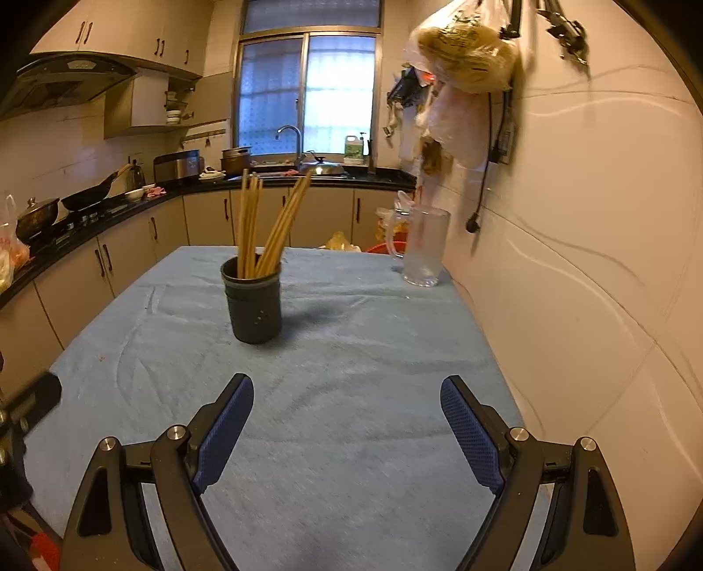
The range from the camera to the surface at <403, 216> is 20.0 inches.
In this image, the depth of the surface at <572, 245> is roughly 12.2 inches.
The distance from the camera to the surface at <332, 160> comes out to 73.2 inches.
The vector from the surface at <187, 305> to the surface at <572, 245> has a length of 25.7 inches.
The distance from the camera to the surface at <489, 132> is 19.9 inches.
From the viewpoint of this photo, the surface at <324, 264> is 22.7 inches away.
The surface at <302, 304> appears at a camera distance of 17.4 inches.
